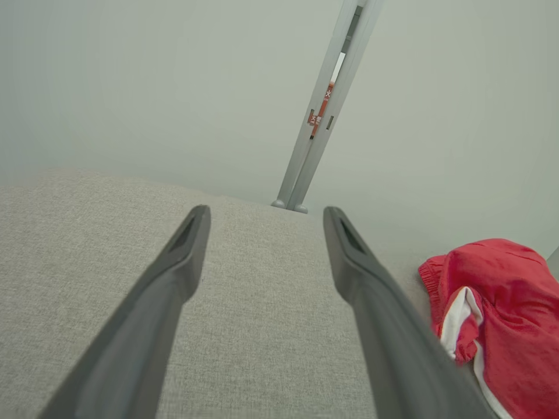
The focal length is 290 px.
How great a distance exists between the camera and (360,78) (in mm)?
680

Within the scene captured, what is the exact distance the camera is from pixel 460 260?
32.3 centimetres

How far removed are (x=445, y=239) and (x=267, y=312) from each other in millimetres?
871

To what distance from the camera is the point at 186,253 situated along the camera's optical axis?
0.08 m

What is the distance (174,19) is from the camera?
1.869 ft

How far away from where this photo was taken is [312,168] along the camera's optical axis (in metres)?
0.79

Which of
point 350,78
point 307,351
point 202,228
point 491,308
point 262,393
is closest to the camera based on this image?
point 202,228

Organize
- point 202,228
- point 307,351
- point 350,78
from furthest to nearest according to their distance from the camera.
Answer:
point 350,78 > point 307,351 > point 202,228

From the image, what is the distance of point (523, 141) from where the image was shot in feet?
2.66

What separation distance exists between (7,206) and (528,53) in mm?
1064

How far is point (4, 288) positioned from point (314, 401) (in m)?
0.27

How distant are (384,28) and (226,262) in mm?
632

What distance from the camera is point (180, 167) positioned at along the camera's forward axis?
732 mm

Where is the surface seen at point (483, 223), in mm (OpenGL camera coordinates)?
(643, -43, -938)

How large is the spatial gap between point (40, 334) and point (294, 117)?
64.3cm

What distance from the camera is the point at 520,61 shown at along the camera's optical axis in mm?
701

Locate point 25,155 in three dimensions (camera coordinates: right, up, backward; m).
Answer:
(-0.649, 0.138, -0.662)

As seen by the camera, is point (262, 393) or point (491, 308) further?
point (491, 308)

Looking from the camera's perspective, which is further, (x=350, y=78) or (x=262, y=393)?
(x=350, y=78)

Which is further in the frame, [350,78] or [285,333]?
[350,78]

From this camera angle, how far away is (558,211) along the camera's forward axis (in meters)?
0.95

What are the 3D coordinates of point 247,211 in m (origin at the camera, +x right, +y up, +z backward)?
(-0.051, -0.003, -0.447)

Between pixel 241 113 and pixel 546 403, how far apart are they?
2.208 ft
